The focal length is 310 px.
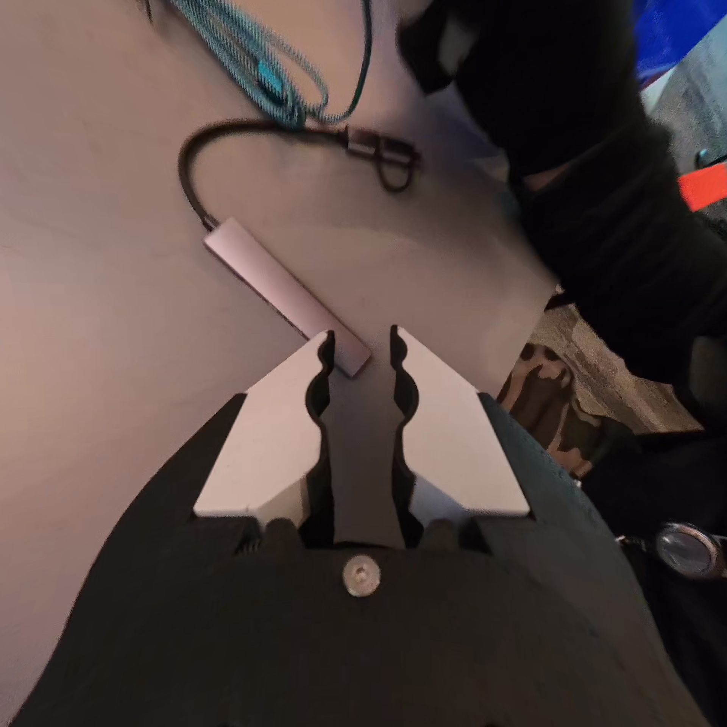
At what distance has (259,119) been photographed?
6.91 inches

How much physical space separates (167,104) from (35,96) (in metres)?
0.053

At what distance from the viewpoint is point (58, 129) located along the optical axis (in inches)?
5.49

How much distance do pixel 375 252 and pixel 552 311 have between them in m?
1.422

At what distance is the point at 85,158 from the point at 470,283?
23.1cm

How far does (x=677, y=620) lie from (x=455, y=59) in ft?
1.044

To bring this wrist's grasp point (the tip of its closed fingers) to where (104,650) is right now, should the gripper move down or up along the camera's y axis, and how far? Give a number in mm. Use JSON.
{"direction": "down", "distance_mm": 57}

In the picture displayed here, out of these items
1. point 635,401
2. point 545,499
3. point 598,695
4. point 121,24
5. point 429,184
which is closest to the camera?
point 598,695

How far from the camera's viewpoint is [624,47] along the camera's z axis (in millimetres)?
152

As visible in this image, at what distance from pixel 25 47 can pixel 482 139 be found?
11.08 inches

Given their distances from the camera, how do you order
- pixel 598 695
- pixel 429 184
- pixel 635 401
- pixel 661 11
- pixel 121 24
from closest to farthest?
pixel 598 695 → pixel 121 24 → pixel 429 184 → pixel 661 11 → pixel 635 401

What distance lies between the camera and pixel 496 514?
0.062 metres

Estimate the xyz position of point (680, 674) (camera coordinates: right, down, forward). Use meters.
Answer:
(0.155, 0.152, 0.149)

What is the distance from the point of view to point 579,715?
0.120 ft

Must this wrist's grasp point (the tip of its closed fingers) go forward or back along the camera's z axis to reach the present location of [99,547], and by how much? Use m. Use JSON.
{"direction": "back", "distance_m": 0.022}

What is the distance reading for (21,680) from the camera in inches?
4.56

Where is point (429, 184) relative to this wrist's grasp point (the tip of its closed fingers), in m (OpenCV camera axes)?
(0.049, -0.116, 0.074)

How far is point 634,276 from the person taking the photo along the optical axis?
25.0cm

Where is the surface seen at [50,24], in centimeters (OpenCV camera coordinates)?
(-14.6, -15.9, 14.2)

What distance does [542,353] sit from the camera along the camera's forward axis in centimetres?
31.1

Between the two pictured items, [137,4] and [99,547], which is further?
[137,4]

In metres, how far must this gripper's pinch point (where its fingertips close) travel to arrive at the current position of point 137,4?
0.208

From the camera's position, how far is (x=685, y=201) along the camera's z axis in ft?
0.754

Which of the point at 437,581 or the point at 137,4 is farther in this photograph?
the point at 137,4

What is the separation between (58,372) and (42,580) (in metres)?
0.083

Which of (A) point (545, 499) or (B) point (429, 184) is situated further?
(B) point (429, 184)

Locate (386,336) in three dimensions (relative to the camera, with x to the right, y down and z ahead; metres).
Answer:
(0.015, -0.018, 0.197)
